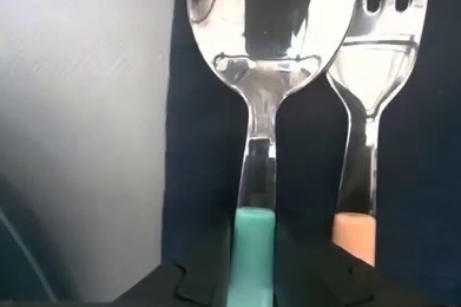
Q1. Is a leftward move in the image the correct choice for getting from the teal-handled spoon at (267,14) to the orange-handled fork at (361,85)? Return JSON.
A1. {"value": "no"}

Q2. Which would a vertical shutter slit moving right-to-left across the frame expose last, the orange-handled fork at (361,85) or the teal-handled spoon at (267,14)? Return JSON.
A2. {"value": "the teal-handled spoon"}

